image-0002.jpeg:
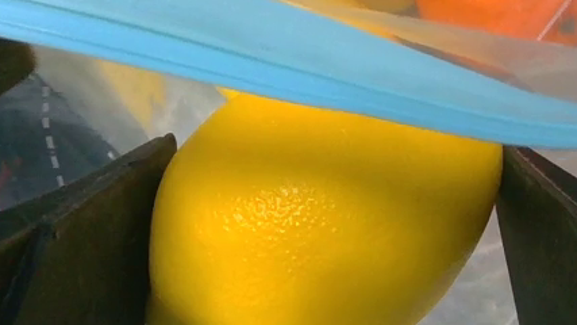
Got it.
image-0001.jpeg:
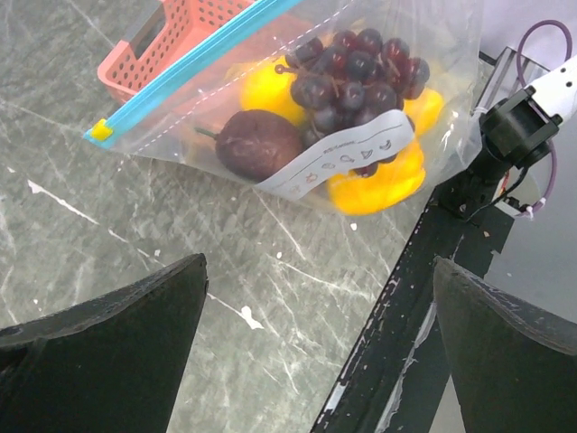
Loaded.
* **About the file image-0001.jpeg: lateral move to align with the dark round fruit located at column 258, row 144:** left 5 cm
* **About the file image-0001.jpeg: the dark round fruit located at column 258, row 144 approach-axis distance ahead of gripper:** 14 cm
